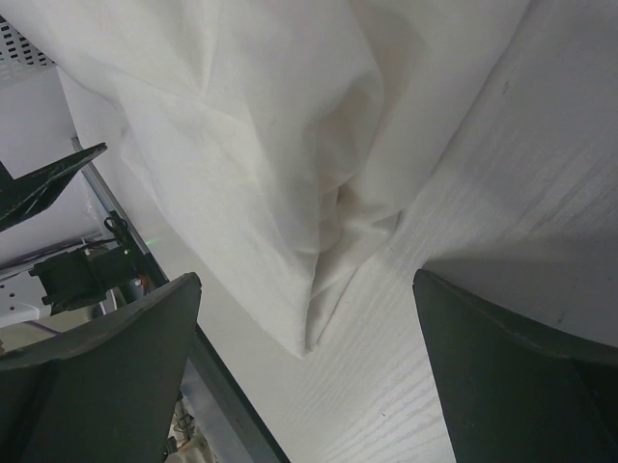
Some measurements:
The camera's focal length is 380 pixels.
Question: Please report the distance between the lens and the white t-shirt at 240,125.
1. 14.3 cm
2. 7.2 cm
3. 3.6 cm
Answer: 1

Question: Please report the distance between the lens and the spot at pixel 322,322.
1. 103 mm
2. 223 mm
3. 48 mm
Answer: 2

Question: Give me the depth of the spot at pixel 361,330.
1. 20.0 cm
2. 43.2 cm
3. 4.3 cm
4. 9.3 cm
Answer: 1

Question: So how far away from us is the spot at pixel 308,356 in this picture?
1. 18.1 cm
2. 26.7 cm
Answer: 2

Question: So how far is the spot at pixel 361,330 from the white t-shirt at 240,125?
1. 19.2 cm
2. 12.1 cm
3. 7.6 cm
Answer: 2

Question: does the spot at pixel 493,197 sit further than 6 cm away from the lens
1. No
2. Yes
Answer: 2

